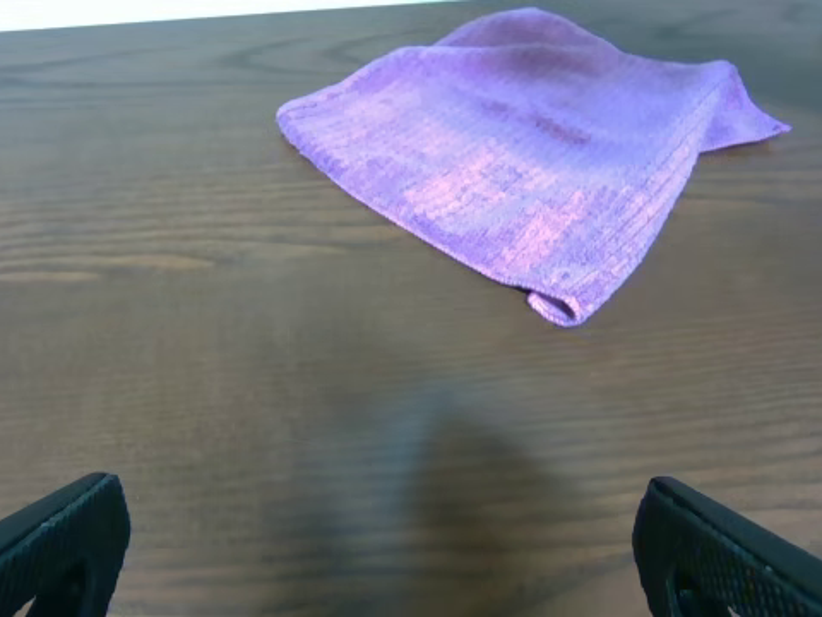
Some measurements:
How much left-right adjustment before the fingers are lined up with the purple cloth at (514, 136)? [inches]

right 3.8 inches

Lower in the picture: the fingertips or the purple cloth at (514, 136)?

the fingertips

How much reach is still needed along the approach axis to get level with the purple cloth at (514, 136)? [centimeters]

33.2 centimeters

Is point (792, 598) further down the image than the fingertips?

yes

